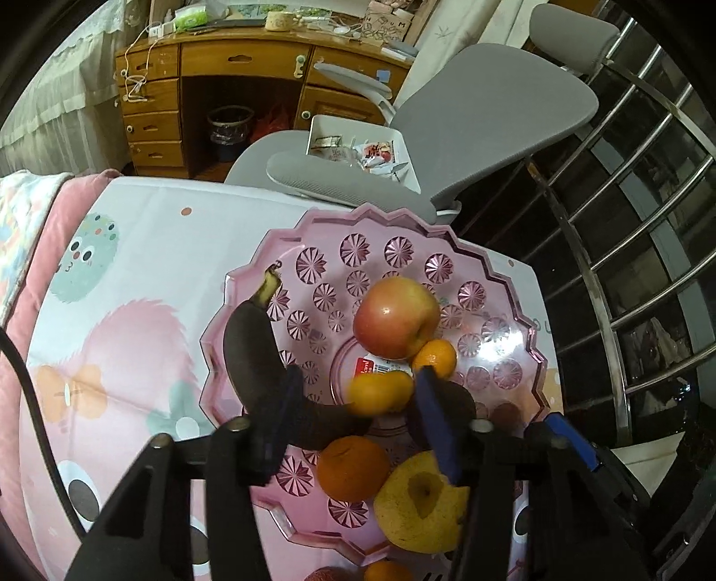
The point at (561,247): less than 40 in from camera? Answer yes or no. Yes
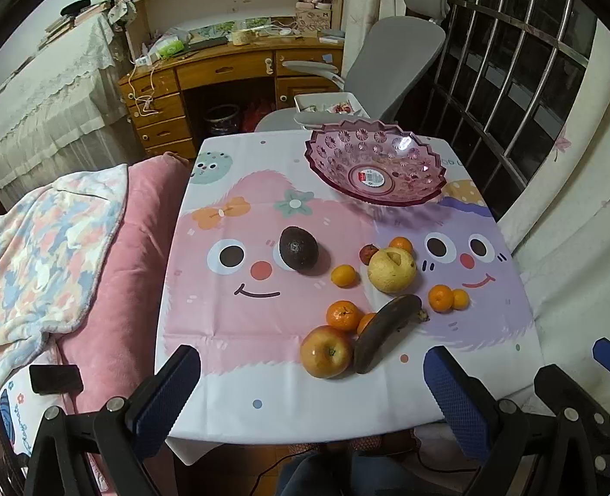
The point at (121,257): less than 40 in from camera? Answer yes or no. Yes
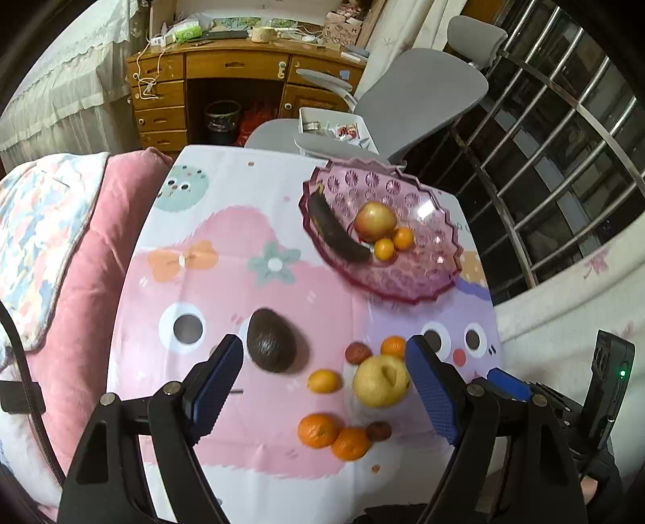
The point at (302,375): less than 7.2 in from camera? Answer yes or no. No
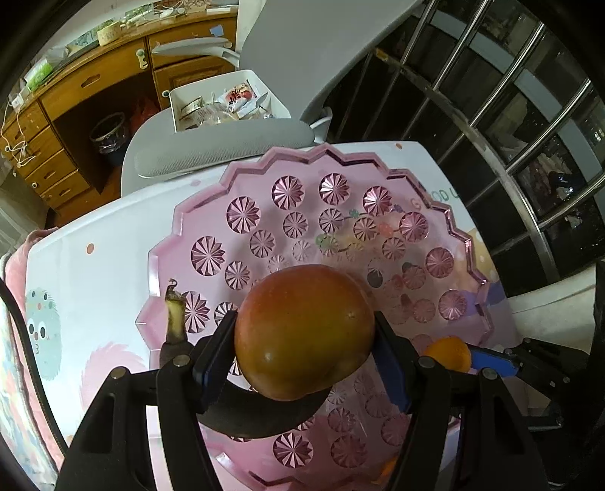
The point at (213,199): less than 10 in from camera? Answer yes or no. Yes
